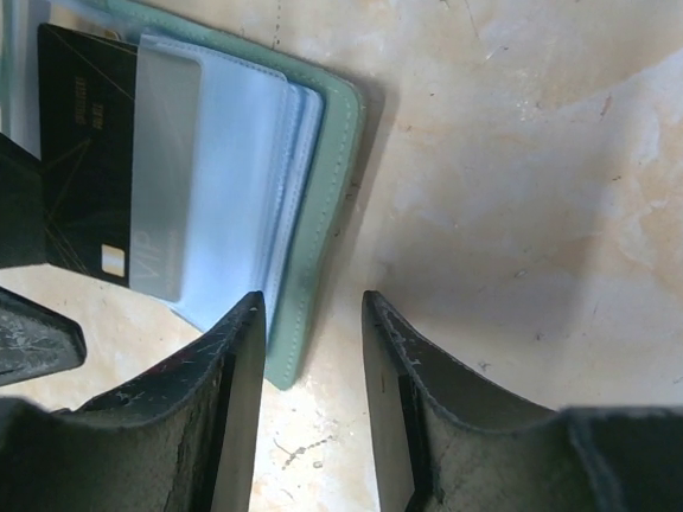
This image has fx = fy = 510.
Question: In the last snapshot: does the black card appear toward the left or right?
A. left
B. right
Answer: A

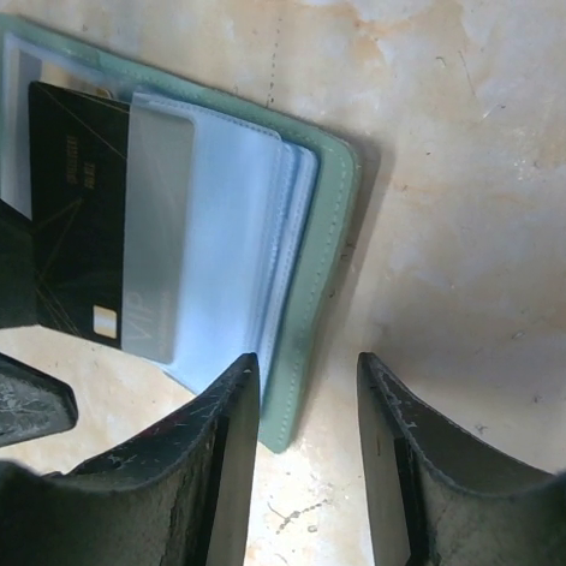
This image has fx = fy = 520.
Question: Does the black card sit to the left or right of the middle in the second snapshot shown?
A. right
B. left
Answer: B

